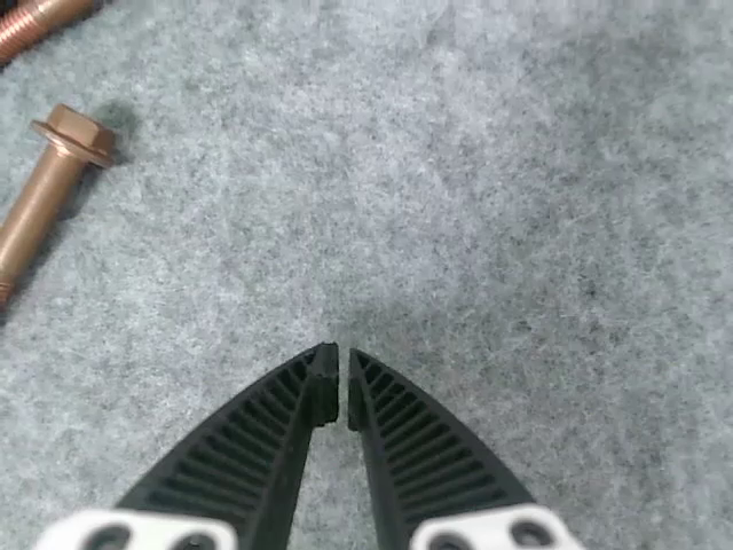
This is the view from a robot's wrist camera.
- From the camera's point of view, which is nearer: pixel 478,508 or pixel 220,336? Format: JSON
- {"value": "pixel 478,508"}
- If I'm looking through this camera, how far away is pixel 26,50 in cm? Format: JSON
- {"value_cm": 14.9}
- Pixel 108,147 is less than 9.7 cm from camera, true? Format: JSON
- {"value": false}
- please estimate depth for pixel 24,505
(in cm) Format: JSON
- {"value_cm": 13.7}
